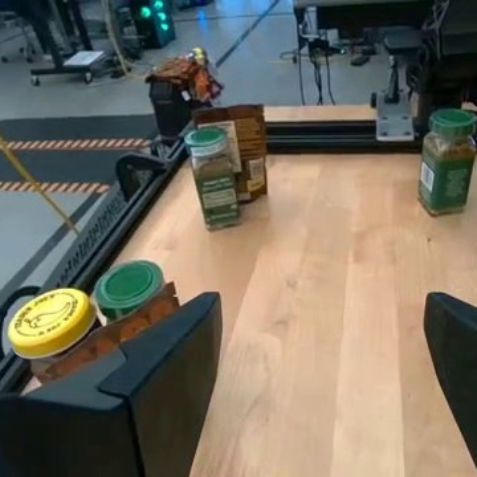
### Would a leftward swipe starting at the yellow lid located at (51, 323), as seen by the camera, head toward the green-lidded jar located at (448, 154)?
No.

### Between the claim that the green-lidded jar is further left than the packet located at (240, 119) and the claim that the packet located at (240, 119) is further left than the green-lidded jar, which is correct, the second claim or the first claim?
The second claim.

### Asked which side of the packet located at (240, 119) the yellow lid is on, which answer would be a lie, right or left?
Right.

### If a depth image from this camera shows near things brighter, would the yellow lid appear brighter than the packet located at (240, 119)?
Yes.

